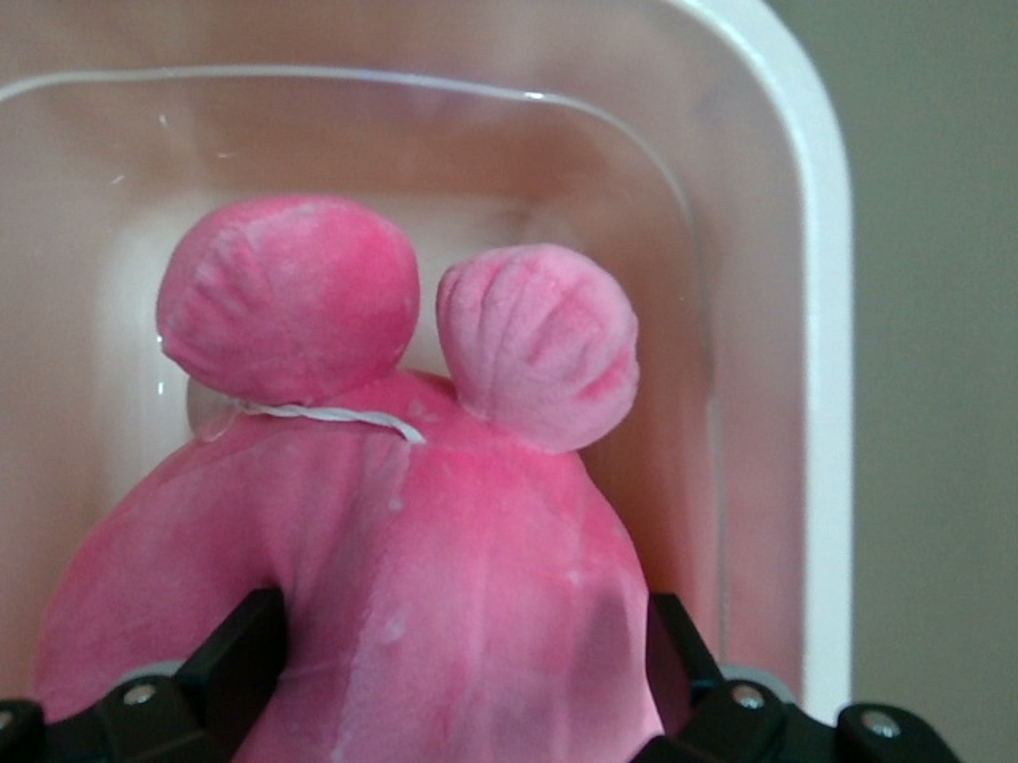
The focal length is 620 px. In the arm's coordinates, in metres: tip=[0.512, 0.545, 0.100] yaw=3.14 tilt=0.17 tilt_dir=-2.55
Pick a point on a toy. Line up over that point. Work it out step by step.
Toy: pixel (446, 558)
Spot straight below the gripper: (472, 607)
Offset right in the picture ≈ -0.008 m
Offset up in the picture ≈ 0.020 m
Picture right, in the arm's axes = (cos(yaw), sin(yaw)) = (cos(3.14), sin(3.14)) = (-1.000, 0.002)
Picture up, in the arm's axes = (-sin(yaw), cos(yaw)) = (-0.002, -1.000)
Move = offset right × picture right + offset up × picture up = -0.008 × (-1.000, 0.002) + 0.020 × (-0.002, -1.000) = (0.008, -0.020) m
Goal = tip + move = (0.512, 0.545) + (0.008, -0.020) = (0.520, 0.525) m
Length of the move = √(0.008² + (-0.020)²) = 0.022 m
Lined up before the move (within 0.02 m)? 0.022 ≥ 0.02, so no
